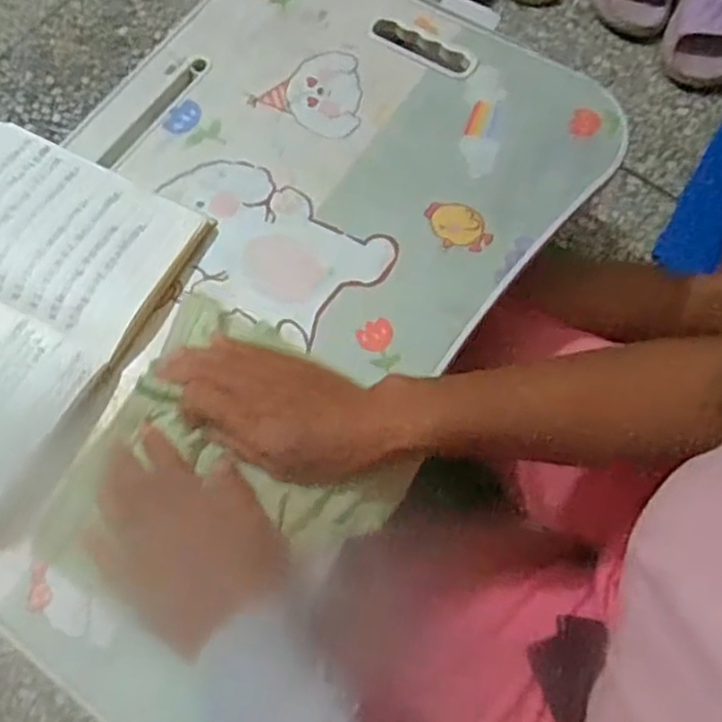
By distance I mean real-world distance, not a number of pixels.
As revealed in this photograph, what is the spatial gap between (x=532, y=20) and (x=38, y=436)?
75.7 cm

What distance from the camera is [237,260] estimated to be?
0.528 metres

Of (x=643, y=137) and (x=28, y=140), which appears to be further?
(x=643, y=137)

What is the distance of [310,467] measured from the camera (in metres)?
0.451

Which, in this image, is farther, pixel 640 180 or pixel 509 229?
pixel 640 180

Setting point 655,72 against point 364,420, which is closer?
point 364,420

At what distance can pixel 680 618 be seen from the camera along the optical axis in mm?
291

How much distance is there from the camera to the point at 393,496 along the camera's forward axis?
1.476 ft

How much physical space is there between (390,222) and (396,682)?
1.121 ft

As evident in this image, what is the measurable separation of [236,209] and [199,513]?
237 millimetres

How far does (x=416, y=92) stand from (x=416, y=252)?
6.03 inches

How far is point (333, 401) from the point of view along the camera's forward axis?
45.5 centimetres

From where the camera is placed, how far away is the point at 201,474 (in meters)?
0.456

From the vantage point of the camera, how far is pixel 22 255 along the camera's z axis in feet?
1.654

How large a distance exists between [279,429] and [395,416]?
7.6 cm

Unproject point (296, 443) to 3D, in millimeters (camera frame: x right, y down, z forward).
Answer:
(-43, 53, 453)

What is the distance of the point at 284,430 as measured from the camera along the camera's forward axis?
45.4 cm

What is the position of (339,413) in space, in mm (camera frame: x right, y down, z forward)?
(-15, 34, 455)

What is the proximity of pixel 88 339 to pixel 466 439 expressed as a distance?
271 mm

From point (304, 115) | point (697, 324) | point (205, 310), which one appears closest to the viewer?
point (205, 310)

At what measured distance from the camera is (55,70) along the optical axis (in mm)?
867

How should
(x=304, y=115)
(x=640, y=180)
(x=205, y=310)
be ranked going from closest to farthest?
(x=205, y=310)
(x=304, y=115)
(x=640, y=180)

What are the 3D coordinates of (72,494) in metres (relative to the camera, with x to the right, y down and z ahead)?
(-0.194, 0.089, 0.460)
